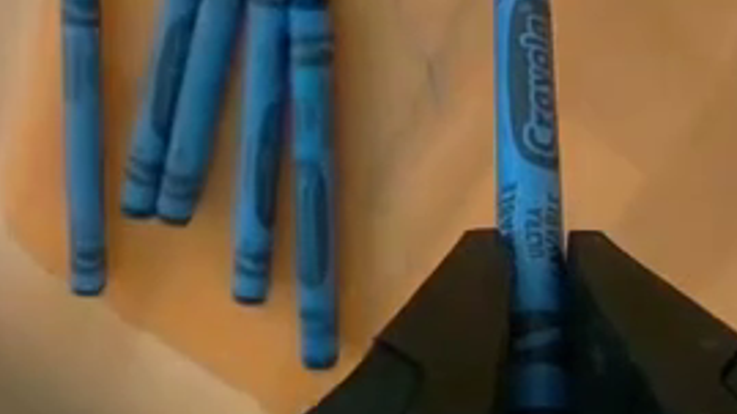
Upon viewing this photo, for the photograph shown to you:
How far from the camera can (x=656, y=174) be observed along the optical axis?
0.532 ft

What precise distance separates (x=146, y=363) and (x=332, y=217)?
0.230ft

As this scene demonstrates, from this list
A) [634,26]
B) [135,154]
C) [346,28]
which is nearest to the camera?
[634,26]

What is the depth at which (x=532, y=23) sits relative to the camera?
0.105 m

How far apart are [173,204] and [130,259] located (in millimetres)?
28

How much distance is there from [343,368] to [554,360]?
4.81 inches

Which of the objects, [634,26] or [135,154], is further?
[135,154]

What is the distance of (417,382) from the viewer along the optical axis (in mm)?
69

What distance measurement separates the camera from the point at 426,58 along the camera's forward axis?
172mm

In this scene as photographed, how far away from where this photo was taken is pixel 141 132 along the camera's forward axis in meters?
0.196

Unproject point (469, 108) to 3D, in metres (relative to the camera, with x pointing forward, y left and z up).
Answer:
(0.172, -0.020, 0.019)

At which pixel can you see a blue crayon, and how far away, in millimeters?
[521,108], 102 millimeters

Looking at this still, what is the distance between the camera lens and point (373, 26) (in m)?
0.174

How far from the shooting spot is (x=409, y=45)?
0.172 meters

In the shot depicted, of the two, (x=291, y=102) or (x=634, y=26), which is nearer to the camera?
(x=634, y=26)

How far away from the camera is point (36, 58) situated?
0.688ft

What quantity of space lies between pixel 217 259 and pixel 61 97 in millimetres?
52

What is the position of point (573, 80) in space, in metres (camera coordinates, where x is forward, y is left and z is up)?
(0.162, -0.038, 0.024)
